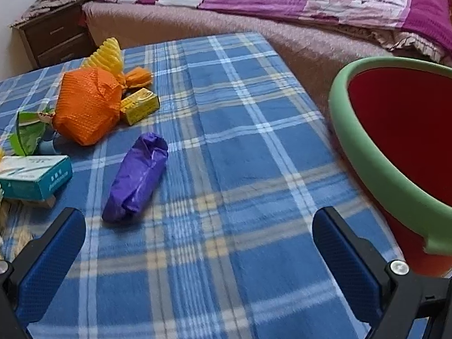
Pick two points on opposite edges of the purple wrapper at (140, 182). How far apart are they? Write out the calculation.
Physical size ≈ 3.1 cm
Edges: (117, 171), (155, 190)
Apparent size = √((155 − 117)² + (190 − 171)²) = 42 px
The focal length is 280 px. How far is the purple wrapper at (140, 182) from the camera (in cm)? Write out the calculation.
Depth = focal length × physical size ÷ apparent size = 280 × 3.1 ÷ 42 = 20.7 cm
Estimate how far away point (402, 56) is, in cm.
49.5
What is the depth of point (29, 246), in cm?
7.5
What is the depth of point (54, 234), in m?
0.084
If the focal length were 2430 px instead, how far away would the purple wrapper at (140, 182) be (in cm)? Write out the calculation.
Depth = focal length × physical size ÷ apparent size = 2430 × 3.1 ÷ 42 = 179.4 cm
